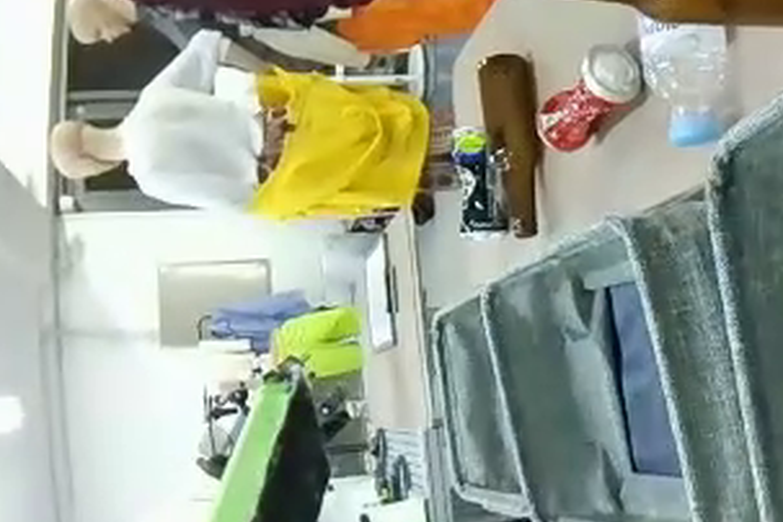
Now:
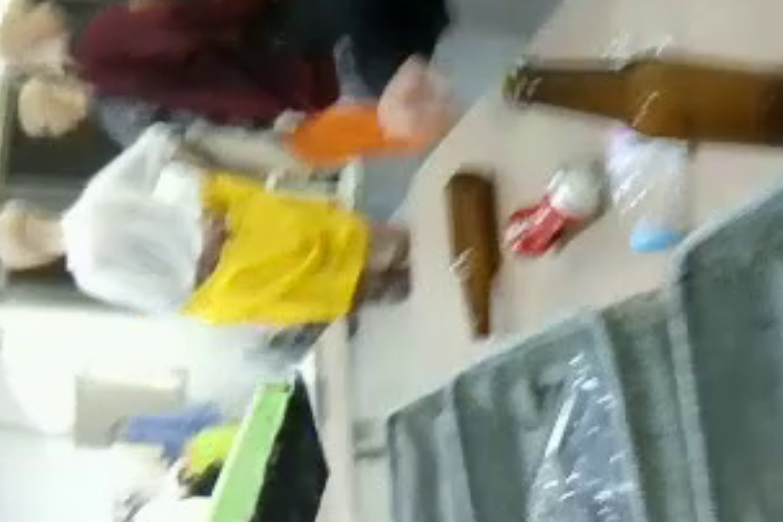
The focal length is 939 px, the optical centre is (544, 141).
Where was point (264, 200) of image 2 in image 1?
[322, 91]
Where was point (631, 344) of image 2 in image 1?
[670, 257]
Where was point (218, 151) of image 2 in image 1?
[275, 44]
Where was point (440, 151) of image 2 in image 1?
[476, 35]
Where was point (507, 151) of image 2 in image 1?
[539, 33]
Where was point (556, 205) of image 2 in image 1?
[592, 91]
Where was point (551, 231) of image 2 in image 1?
[587, 121]
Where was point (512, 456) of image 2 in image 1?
[559, 368]
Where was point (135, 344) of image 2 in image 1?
[215, 241]
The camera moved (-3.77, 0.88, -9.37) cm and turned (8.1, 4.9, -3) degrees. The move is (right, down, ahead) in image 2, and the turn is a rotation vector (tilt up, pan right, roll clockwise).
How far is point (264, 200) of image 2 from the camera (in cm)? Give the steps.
Same point in image 1: (322, 91)
Lens distortion: too large to triangulate
Depth by eye ≈ 266.3 cm
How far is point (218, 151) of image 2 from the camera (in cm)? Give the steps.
Same point in image 1: (275, 44)
Lens distortion: too large to triangulate
Depth by eye ≈ 285.9 cm
